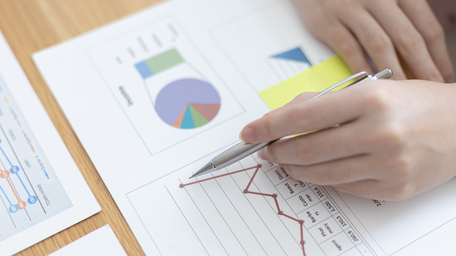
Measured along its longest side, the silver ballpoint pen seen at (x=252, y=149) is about 5 inches.
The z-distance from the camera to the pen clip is 9 inches.
